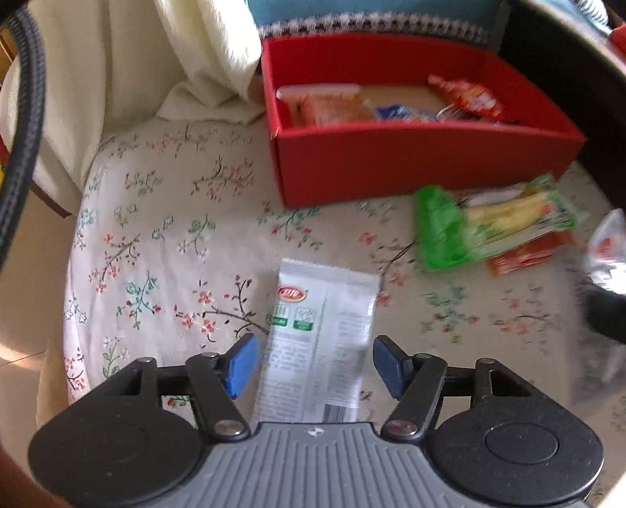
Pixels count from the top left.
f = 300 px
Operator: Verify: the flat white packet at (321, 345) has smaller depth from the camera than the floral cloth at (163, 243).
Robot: Yes
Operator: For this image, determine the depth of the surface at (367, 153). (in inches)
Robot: 6.7 inches
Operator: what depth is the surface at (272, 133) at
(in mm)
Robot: 151 millimeters
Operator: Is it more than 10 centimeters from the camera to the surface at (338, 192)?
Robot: Yes
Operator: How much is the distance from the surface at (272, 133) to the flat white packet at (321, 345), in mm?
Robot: 122 millimeters
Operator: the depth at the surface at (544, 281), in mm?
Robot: 177 millimeters
